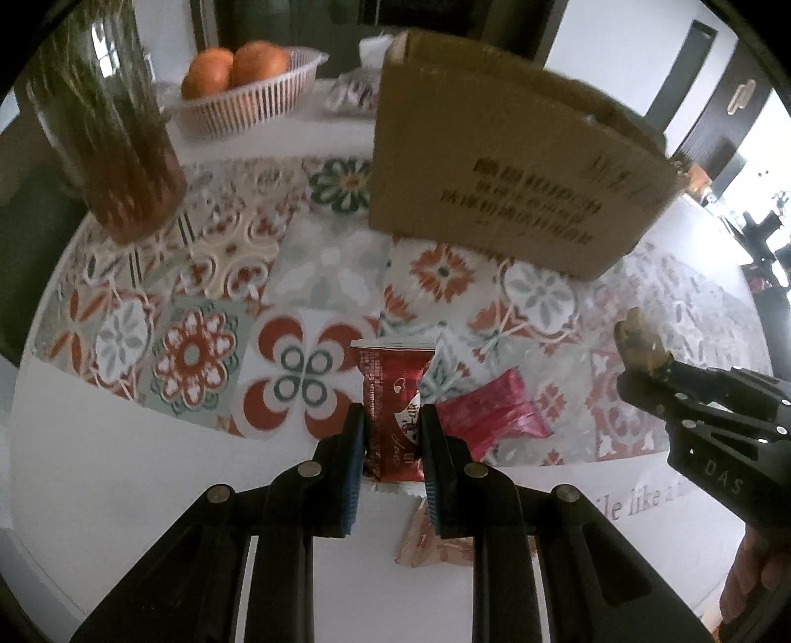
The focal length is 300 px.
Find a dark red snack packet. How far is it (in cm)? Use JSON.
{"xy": [392, 395], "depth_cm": 10.9}
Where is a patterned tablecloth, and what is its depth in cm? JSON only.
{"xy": [198, 346], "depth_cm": 19.6}
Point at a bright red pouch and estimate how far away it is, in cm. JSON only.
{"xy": [492, 413], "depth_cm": 17.4}
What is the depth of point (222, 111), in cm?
26.3
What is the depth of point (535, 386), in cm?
21.0
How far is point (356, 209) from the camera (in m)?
0.26
